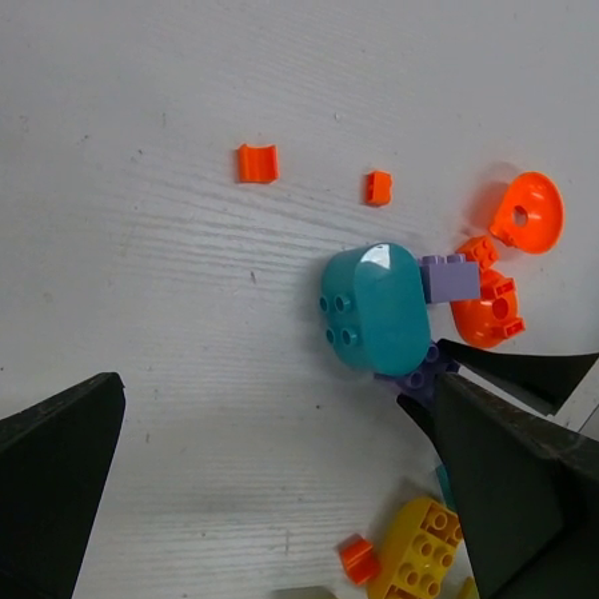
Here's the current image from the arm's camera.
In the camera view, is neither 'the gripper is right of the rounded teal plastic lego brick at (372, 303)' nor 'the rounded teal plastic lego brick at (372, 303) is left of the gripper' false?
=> no
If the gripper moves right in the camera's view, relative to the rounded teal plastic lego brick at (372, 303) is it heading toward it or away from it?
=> toward it
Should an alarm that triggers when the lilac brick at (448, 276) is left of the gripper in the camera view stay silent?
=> yes
